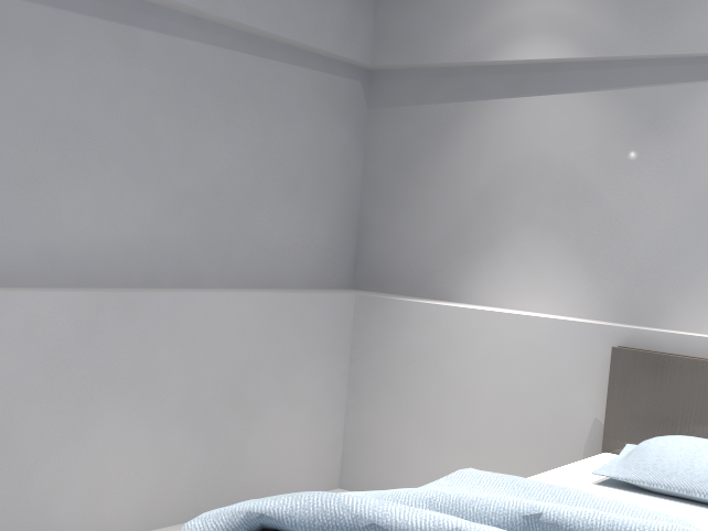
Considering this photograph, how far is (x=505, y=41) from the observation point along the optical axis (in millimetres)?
4300

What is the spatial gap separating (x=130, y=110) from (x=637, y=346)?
7.13 ft

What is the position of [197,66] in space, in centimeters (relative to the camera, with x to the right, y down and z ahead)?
(-63, -81, 393)

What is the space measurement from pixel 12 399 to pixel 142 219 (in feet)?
2.87

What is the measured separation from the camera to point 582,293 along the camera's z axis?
13.6 feet

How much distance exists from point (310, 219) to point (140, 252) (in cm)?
103

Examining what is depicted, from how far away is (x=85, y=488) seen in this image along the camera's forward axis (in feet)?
11.4

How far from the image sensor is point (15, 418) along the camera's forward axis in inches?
128

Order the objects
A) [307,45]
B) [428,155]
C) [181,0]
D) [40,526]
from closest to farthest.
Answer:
[40,526]
[181,0]
[307,45]
[428,155]

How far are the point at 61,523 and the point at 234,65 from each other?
6.33ft

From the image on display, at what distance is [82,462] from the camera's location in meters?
3.47

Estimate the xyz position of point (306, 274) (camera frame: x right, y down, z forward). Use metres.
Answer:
(-0.23, 0.04, 4.59)

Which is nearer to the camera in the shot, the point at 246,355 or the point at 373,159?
the point at 246,355

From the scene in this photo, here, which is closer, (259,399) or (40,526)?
(40,526)

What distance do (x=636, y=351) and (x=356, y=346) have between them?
130cm

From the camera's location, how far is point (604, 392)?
395 cm

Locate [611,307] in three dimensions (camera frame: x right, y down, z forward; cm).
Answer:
(107, 17, 409)

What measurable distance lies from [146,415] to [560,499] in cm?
162

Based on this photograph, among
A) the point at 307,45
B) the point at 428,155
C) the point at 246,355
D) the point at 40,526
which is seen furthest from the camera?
the point at 428,155

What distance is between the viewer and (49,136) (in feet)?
11.2

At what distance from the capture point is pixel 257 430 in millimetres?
4123

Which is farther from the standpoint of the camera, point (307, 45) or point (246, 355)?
point (307, 45)

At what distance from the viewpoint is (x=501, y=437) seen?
4.17 metres
